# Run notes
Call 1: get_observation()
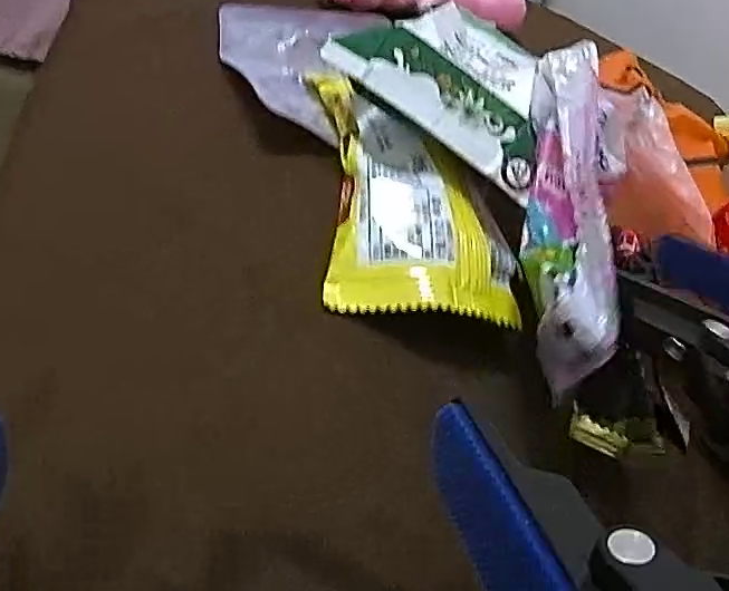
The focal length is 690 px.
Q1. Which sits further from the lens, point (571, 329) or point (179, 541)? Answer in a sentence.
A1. The farther one is point (571, 329).

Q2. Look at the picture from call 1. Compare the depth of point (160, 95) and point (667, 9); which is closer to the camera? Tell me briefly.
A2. Point (160, 95), I think.

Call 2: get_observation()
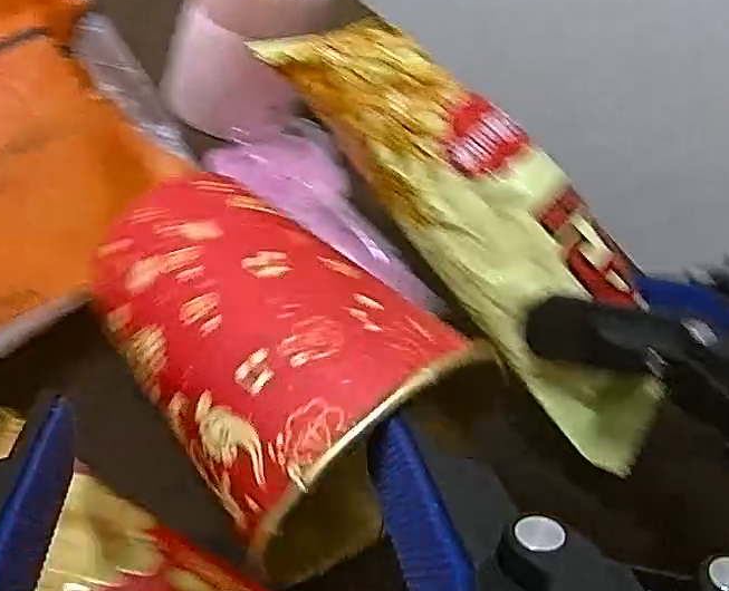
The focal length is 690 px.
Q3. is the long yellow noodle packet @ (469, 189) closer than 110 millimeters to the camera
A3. no

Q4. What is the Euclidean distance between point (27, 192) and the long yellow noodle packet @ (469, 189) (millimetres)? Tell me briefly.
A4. Approximately 120 millimeters.

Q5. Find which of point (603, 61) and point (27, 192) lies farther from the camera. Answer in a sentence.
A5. Point (603, 61) sits farther back.

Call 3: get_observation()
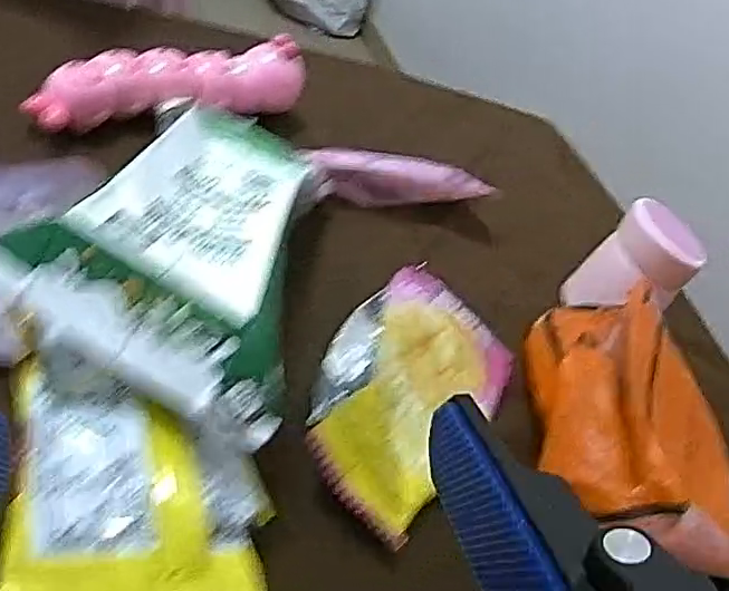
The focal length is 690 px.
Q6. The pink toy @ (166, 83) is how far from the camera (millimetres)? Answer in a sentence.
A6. It's roughly 287 millimeters from the lens.

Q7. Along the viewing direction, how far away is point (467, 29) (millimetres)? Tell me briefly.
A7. Maybe 1395 millimeters.

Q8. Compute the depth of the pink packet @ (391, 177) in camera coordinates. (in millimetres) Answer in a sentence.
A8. The pink packet @ (391, 177) sits about 333 millimeters away.

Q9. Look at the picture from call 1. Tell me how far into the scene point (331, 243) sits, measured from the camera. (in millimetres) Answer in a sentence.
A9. I'd estimate 217 millimeters.

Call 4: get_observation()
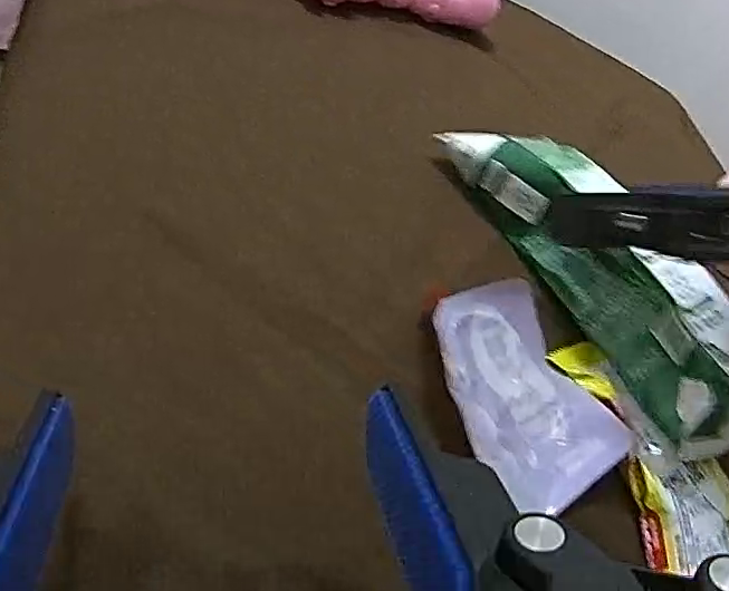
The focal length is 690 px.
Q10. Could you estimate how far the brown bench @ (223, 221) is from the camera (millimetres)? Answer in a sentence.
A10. Its depth is about 198 millimeters.

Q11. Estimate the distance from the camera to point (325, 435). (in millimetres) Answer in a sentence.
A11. It's 172 millimeters away.

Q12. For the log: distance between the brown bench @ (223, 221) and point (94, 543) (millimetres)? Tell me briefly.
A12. Just about 104 millimeters.

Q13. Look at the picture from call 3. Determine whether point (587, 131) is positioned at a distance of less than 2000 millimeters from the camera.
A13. yes

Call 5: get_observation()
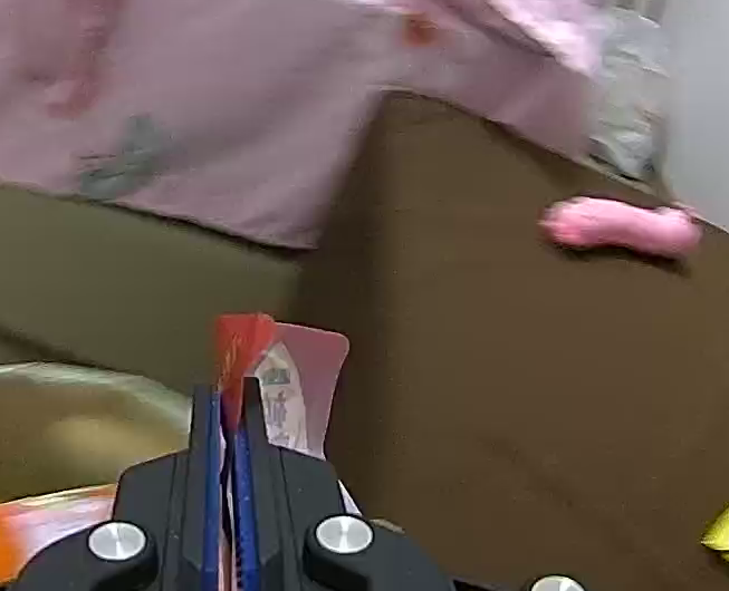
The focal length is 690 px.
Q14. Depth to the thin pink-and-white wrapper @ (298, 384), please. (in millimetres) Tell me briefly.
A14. Looks like 124 millimeters.

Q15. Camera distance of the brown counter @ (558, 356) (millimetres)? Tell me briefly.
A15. About 345 millimeters.

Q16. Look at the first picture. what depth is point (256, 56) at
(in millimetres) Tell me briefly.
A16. About 248 millimeters.

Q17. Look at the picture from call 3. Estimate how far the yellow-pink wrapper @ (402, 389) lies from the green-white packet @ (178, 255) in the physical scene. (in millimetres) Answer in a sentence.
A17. I get 90 millimeters.

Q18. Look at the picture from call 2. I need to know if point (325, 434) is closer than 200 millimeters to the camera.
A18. yes

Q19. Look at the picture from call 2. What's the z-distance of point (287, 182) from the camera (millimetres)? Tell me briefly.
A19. Around 245 millimeters.

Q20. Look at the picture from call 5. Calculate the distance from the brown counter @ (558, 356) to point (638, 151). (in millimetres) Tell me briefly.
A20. Estimated: 1707 millimeters.

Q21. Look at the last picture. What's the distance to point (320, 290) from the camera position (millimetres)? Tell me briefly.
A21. 433 millimeters.

